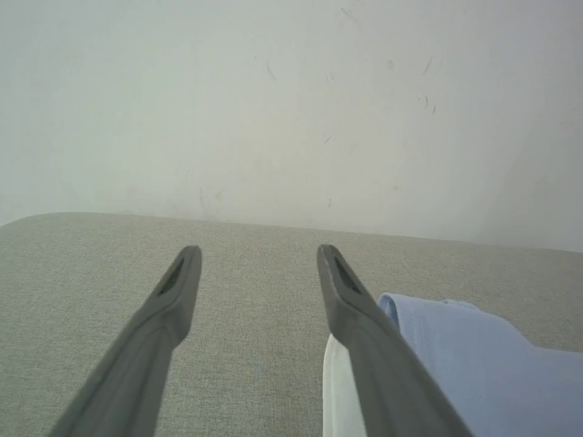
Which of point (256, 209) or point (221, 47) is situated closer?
point (221, 47)

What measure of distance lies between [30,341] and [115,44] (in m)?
0.469

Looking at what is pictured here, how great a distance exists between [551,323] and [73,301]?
472 mm

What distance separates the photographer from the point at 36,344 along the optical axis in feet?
0.747

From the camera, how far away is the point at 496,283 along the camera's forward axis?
1.190 ft

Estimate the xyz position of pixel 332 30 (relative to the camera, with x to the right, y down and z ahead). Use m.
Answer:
(0.067, -0.306, 0.478)

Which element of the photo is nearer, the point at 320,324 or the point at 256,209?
the point at 320,324

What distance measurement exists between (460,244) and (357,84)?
309 mm

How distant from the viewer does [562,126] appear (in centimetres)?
58.1

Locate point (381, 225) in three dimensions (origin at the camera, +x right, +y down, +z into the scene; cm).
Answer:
(19.6, 1.5, 67.2)

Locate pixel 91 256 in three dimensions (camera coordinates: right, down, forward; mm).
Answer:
(-242, 46, 344)

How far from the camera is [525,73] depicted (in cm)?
52.9

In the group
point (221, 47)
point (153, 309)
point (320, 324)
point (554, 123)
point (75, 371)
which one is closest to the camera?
point (153, 309)

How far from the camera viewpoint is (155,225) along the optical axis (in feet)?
1.411

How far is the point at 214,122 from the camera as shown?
54.3cm

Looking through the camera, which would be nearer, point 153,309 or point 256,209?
point 153,309

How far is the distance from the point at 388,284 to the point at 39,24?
66.6cm

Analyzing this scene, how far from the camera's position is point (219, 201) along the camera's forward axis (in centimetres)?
62.5

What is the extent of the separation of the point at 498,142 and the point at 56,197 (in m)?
0.911

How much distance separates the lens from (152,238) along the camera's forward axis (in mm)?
396

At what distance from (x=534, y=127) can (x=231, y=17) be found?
0.587 meters

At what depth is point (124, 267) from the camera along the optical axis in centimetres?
32.9

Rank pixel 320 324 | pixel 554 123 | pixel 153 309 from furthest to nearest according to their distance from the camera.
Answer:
pixel 554 123 → pixel 320 324 → pixel 153 309
